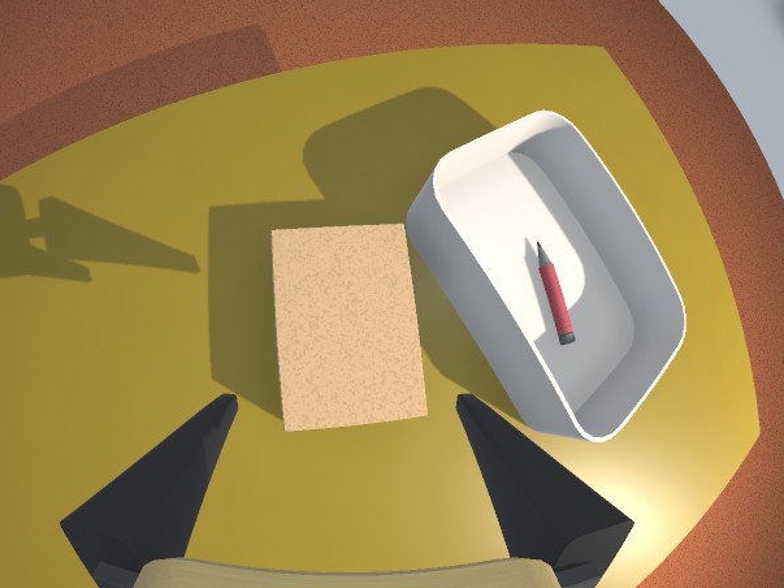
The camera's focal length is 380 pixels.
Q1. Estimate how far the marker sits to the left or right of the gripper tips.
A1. right 17.4 centimeters

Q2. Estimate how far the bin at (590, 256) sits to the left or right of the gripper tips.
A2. right 23.4 centimeters

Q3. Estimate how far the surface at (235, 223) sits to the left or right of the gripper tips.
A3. left 8.7 centimeters

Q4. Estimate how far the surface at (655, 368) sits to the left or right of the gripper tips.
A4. right 25.1 centimeters

